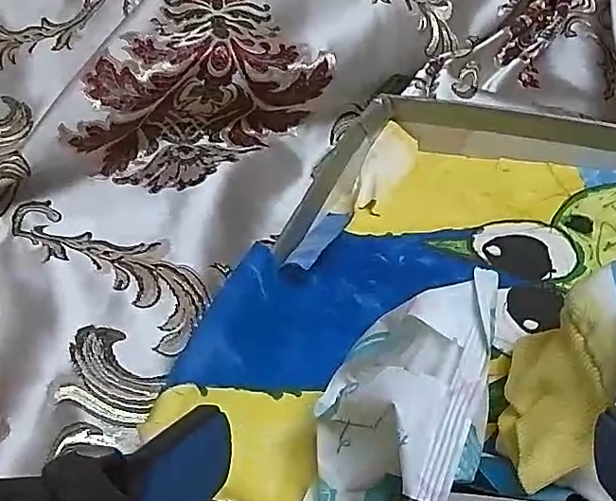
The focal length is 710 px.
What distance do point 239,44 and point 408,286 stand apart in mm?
188

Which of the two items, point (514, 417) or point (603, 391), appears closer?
point (603, 391)

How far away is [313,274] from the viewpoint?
0.317 metres

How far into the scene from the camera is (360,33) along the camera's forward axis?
45.6cm

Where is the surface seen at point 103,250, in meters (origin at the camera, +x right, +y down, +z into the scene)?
(-0.102, 0.000, 0.343)

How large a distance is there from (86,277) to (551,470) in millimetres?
220

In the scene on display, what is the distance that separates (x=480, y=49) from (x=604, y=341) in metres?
0.342

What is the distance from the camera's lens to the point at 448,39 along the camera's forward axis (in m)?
0.488

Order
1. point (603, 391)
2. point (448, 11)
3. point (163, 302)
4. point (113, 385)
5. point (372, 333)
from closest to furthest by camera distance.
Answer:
point (603, 391) < point (372, 333) < point (113, 385) < point (163, 302) < point (448, 11)

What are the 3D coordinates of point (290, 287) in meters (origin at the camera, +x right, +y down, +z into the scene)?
(-0.008, 0.016, 0.301)

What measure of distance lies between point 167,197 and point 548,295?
205 millimetres

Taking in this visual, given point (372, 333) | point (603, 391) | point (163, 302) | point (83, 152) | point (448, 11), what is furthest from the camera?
point (448, 11)

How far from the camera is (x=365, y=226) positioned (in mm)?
353

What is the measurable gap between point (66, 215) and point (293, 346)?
0.522 feet

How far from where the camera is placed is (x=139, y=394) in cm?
26.7

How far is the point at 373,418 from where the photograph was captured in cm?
20.4

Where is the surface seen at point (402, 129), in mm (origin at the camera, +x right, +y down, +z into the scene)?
(52, -68, 393)

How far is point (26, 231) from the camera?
1.164 feet

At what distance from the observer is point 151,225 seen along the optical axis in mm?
360

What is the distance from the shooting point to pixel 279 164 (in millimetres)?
409

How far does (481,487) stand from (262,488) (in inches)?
2.77

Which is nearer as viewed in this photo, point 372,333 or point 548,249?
point 372,333

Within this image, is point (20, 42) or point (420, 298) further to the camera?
point (20, 42)
